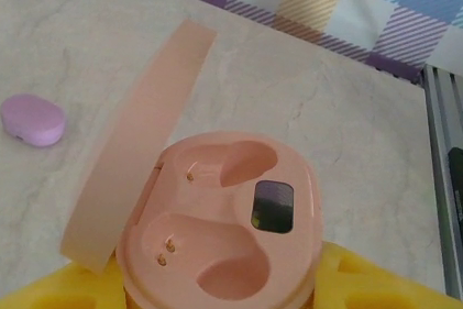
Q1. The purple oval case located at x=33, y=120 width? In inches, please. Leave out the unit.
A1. 2.3

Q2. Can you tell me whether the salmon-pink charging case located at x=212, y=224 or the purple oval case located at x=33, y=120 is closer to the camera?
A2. salmon-pink charging case

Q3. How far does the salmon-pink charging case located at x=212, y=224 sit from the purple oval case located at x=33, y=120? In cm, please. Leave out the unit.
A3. 34.7

